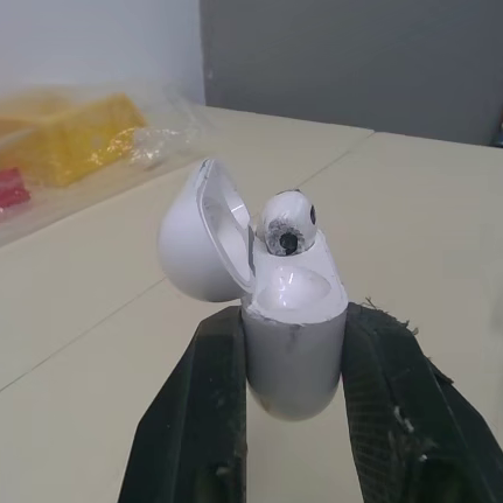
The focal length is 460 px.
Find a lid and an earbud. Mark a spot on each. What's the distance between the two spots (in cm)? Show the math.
Lid: at (202, 244), depth ≈ 8.1 cm
Earbud: at (287, 226), depth ≈ 9.0 cm
Gap across the image ≈ 1.6 cm
Depth gap = 9.0 - 8.1 = 0.9 cm
Total distance = √(gap across the image² + depth gap²) = √(1.6² + 0.9²) = 1.8 cm
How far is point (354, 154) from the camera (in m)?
0.586
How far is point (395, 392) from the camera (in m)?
0.065
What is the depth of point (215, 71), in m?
0.873
